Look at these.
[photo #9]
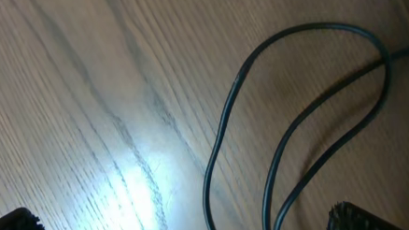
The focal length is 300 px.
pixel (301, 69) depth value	0.25 m
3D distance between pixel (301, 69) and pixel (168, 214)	0.16 m
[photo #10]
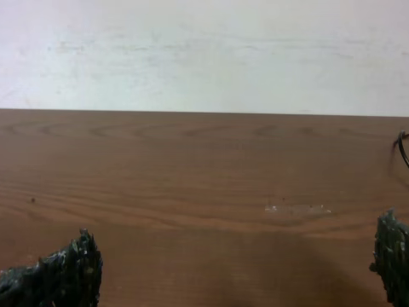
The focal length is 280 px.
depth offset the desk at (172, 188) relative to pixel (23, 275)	0.33 m
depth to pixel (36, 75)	0.65 m
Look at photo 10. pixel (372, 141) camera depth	0.48 m
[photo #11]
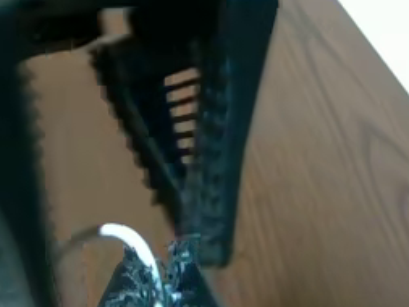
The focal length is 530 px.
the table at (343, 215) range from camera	0.54 m
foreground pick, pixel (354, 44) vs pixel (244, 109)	pixel (244, 109)
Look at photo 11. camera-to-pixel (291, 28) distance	0.75 m
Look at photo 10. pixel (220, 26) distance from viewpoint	0.53 m
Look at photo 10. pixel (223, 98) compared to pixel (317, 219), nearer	pixel (317, 219)
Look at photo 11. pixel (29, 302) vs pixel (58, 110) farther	pixel (58, 110)
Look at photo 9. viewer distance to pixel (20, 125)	0.28 m
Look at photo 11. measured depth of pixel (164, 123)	0.17 m
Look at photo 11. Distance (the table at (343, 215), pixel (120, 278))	0.48 m
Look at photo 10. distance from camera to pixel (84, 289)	0.09 m
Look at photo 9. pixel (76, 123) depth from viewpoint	0.27 m
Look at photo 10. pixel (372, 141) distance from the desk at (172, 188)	0.37 m
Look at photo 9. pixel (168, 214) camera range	0.26 m
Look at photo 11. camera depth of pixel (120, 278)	0.09 m
